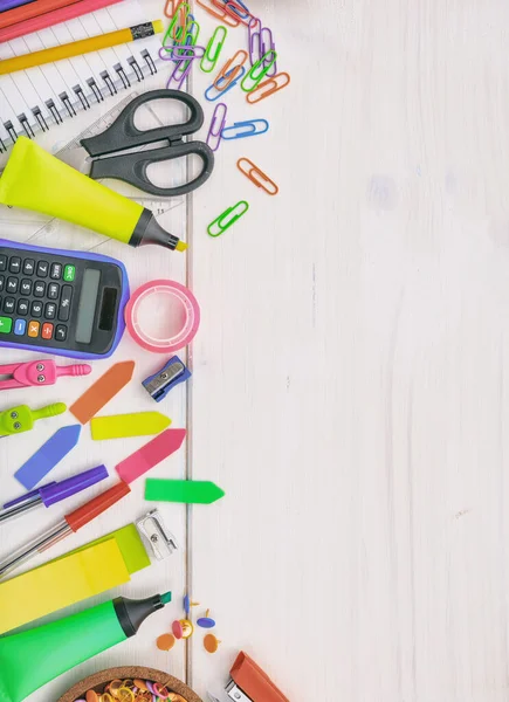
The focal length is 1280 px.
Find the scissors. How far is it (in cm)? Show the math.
Pixel: (132, 142)
Endpoints: (63, 160), (206, 144)
Apparent size = √((206 − 63)² + (160 − 144)²) = 144 px
True size ≈ 8.4 cm
Depth = focal length × true size / apparent size = 1280 × 8.4 / 144 = 74.7 cm
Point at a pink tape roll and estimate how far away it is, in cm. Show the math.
Pixel: (174, 296)
Endpoints: (125, 322), (199, 311)
Apparent size = √((199 − 125)² + (322 − 311)²) = 75 px
True size ≈ 4.3 cm
Depth = focal length × true size / apparent size = 1280 × 4.3 / 75 = 73.4 cm
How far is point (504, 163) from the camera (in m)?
0.782
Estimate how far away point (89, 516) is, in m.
0.749
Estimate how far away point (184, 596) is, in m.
0.762
